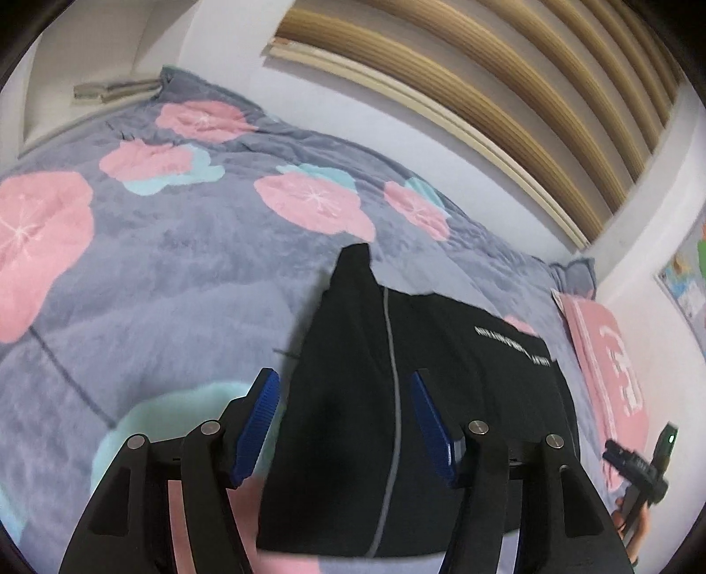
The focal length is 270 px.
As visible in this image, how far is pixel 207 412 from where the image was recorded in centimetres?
18.1

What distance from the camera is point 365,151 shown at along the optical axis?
0.69 m

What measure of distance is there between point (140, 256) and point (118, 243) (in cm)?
3.9

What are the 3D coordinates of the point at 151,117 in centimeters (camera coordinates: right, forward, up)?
(-47.8, 41.7, 44.8)

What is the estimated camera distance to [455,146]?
2.197 ft

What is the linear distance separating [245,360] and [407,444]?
0.507 feet

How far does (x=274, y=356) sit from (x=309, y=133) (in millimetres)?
646

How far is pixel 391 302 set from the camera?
0.29m

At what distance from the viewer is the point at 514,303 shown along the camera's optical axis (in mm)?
622

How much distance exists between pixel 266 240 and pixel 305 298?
98 mm

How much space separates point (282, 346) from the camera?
261 mm

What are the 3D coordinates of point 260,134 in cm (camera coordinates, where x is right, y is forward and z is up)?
(-21.4, 56.1, 41.2)

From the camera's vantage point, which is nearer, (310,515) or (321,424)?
(310,515)

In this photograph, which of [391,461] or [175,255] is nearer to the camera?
[391,461]

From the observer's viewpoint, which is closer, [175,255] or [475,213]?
[175,255]

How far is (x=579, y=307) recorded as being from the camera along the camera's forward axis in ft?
2.31

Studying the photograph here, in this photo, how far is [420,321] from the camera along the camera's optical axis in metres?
0.28

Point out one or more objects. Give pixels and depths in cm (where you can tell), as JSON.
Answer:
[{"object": "grey bedspread", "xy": [177, 273], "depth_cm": 24.5}, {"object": "slatted wooden panel", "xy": [486, 66]}, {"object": "black garment", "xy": [338, 427], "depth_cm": 17.4}]
